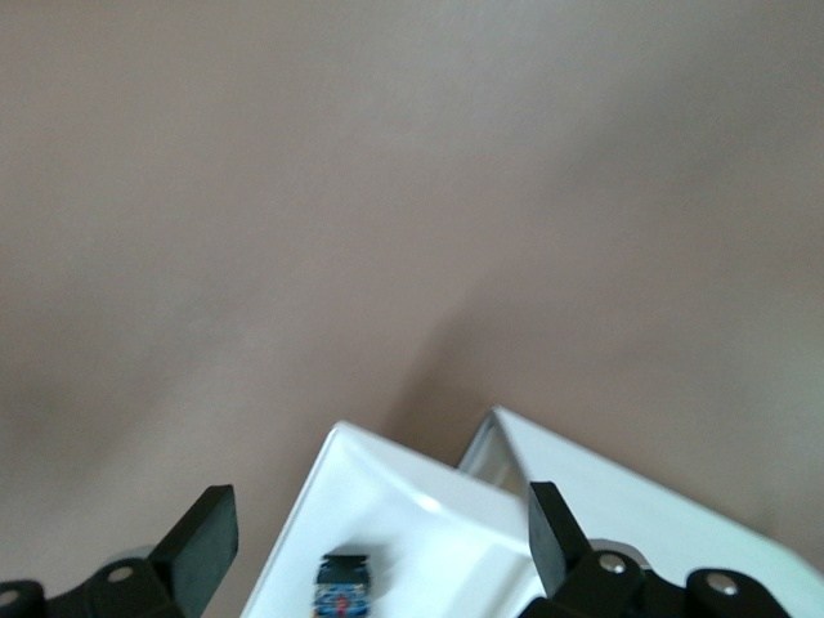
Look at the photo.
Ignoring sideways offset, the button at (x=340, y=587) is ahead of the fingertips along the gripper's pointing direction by 14cm.
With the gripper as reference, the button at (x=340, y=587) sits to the left.
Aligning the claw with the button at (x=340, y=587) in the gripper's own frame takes 4cm to the left and 13cm down.
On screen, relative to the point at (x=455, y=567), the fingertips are higher.
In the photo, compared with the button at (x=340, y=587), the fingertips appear higher.
